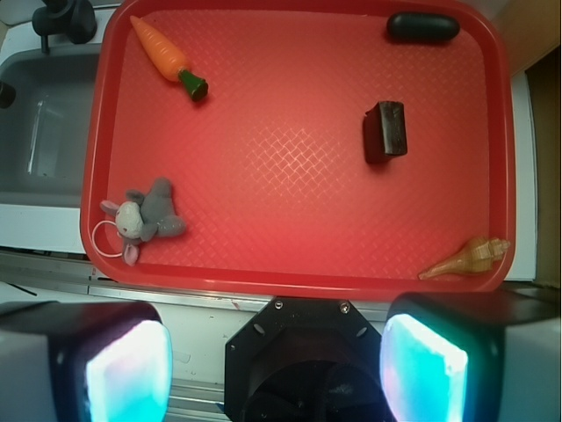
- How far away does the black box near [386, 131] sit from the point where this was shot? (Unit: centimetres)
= 25
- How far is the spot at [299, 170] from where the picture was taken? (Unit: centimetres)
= 29
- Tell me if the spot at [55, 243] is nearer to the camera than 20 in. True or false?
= True.
